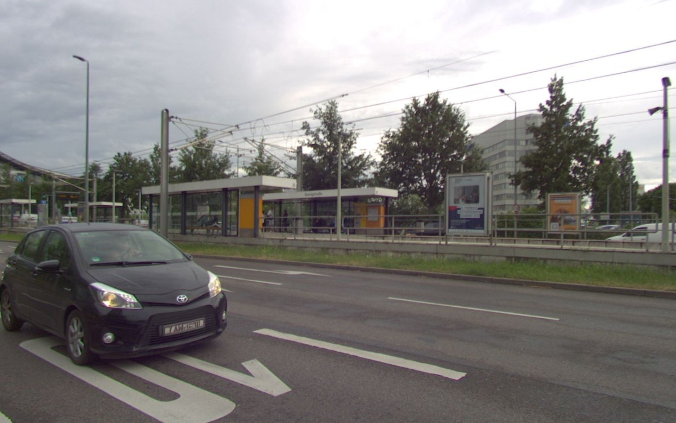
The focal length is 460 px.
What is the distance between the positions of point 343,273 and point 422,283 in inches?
115

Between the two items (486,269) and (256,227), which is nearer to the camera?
(486,269)

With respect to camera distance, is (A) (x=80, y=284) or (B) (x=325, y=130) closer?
(A) (x=80, y=284)

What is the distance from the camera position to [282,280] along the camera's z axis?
1181 cm

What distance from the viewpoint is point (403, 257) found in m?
15.1

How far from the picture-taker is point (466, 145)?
40716 mm

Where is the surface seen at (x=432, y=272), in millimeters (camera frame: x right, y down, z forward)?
(2484, 1564, 12274)

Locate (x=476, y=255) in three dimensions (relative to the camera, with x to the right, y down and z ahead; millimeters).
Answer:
(4110, 1289, 13875)

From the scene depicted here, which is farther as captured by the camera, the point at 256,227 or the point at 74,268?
the point at 256,227

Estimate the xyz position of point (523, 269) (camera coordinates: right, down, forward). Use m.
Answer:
(4.57, 1.40, 11.56)

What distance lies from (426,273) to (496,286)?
1947 mm

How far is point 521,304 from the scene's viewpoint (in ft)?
27.3

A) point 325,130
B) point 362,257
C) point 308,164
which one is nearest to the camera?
point 362,257

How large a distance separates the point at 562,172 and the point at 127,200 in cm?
6727

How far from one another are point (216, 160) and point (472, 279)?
192ft

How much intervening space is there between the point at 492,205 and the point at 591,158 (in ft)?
78.7

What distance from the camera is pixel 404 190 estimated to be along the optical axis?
42431 mm

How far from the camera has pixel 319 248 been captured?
17.8 meters

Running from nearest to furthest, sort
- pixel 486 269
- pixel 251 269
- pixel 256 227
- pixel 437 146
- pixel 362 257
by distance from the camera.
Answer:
pixel 486 269 → pixel 251 269 → pixel 362 257 → pixel 256 227 → pixel 437 146

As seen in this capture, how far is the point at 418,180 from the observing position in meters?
43.5

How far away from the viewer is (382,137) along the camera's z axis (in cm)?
4151

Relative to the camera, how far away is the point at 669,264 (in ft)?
35.9

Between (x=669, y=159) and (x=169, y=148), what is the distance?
21.5 m
